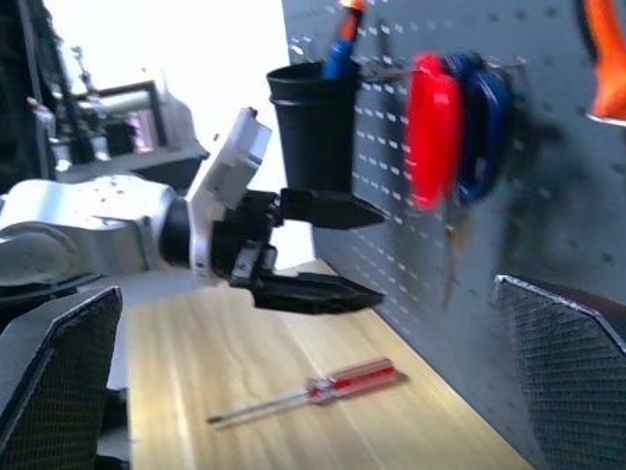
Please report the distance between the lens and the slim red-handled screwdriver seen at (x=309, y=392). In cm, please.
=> Its depth is about 48.6 centimeters.
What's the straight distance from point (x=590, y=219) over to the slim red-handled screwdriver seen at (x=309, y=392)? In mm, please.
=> Roughly 284 millimeters.
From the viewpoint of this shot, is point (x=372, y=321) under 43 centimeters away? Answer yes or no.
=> no
